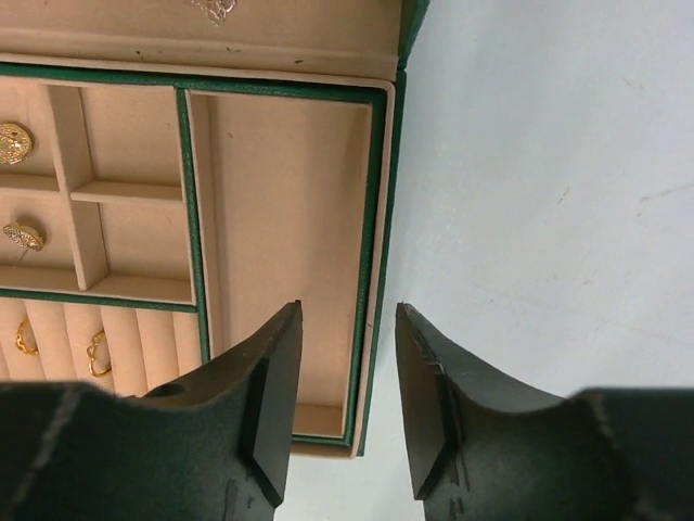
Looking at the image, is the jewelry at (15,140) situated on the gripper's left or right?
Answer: left
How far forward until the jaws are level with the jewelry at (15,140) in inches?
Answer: roughly 2.3 inches
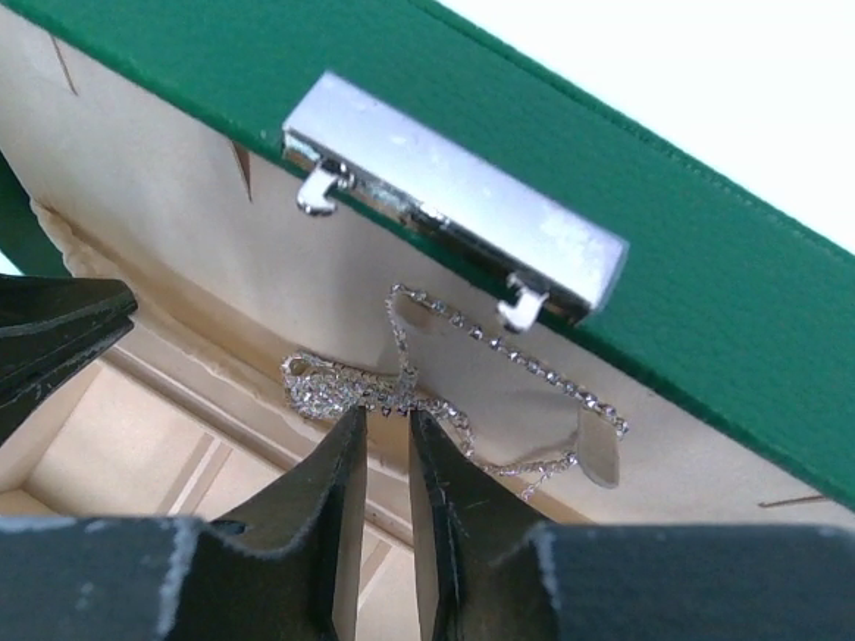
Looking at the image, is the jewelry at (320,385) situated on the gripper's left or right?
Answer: left
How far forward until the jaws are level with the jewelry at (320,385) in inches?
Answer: roughly 0.5 inches
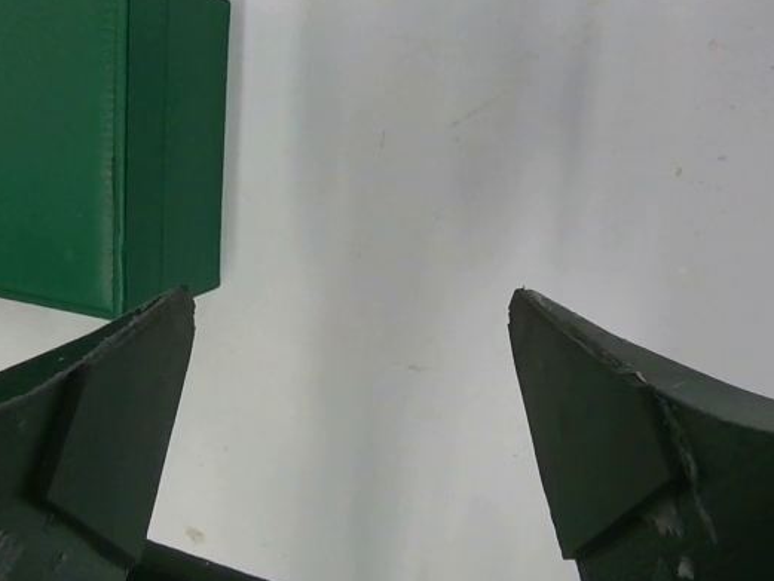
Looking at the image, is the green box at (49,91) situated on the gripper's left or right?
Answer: left
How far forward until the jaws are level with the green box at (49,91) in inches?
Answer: roughly 5.7 inches
